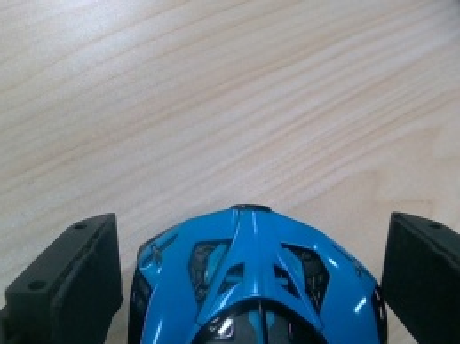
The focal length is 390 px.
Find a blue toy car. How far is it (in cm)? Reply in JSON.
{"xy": [256, 341], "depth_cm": 7.3}
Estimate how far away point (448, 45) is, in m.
0.185
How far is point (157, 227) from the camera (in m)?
0.128
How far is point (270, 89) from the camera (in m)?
0.159
